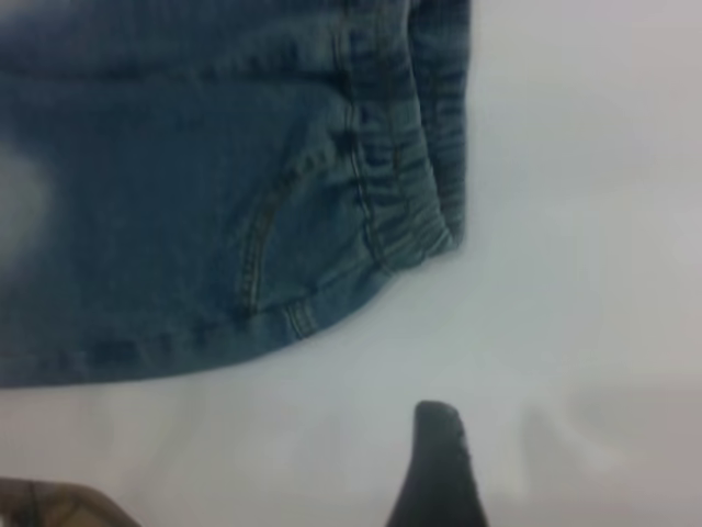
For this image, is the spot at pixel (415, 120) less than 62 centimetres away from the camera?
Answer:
yep
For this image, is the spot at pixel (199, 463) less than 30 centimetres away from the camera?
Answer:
nope
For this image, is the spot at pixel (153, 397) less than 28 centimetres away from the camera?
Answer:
nope
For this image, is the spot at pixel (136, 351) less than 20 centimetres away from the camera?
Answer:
nope
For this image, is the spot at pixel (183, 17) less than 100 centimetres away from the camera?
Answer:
yep
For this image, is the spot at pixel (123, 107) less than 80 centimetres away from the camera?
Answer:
yep
